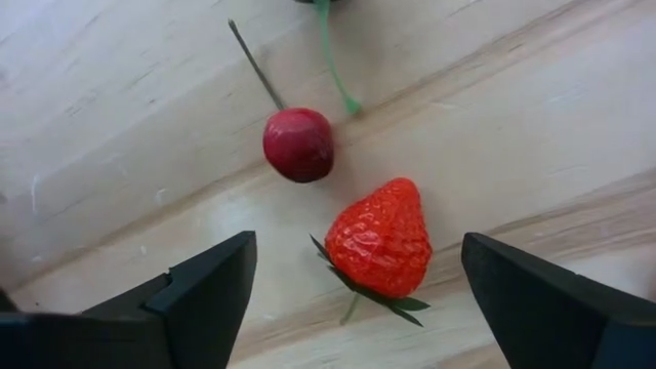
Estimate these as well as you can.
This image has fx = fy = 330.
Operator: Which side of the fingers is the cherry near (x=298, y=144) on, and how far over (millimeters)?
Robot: It's 19 mm to the left.
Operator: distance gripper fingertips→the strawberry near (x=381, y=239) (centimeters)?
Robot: roughly 2.1 cm
